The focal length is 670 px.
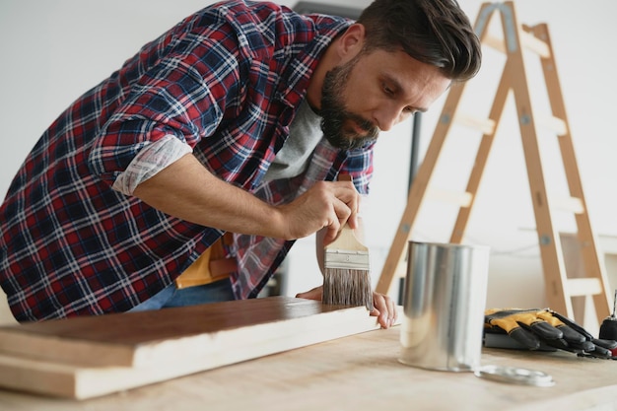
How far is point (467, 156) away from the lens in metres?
3.77

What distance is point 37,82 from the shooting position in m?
3.54

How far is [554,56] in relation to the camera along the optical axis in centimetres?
282

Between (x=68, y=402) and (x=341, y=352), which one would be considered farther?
(x=341, y=352)

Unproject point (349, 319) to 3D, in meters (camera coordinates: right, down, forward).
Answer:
(0.07, 0.20, 1.16)

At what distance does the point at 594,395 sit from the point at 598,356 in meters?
0.31

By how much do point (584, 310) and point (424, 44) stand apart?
2.22 metres

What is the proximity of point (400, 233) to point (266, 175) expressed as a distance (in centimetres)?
109

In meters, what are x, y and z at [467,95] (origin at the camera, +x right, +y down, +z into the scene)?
(0.88, -0.61, 3.72)

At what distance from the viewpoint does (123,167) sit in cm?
123

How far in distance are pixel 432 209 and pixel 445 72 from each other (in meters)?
2.40

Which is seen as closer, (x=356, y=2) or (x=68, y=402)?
(x=68, y=402)

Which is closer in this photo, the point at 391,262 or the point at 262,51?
the point at 262,51

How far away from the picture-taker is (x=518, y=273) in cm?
356

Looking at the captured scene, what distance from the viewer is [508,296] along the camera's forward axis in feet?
11.7

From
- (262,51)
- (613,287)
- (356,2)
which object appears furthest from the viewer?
(356,2)

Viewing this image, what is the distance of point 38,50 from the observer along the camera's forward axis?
3523 mm

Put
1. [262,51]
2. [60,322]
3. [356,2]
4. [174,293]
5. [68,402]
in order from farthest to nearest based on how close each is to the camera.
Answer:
[356,2] → [174,293] → [262,51] → [60,322] → [68,402]

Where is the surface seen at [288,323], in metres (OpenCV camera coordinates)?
(-0.03, 0.17, 0.95)

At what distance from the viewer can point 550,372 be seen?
3.26 ft

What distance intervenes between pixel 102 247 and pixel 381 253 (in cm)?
281

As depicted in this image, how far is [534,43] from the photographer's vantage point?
9.11ft

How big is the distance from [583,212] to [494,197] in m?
0.86
